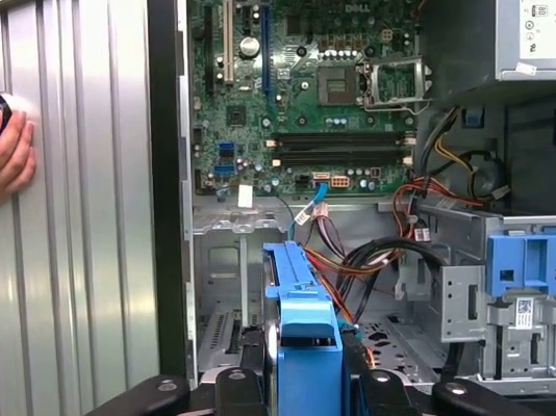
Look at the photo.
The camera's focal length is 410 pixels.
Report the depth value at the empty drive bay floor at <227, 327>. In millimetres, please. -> I'd say 422 millimetres.
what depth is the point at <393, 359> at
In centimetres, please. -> The depth is 38.7 centimetres.
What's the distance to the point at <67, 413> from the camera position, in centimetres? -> Estimated at 48.0 centimetres.
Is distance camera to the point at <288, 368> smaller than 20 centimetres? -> yep
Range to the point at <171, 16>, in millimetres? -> Roughly 284 millimetres from the viewpoint.
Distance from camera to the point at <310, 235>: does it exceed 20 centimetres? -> yep
